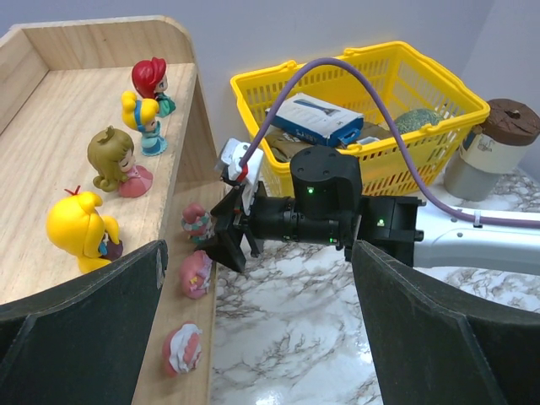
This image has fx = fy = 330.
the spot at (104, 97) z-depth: 0.369 meters
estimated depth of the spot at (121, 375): 0.106 meters
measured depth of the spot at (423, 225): 0.351 meters
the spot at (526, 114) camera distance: 0.641 meters
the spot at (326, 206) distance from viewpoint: 0.356 meters
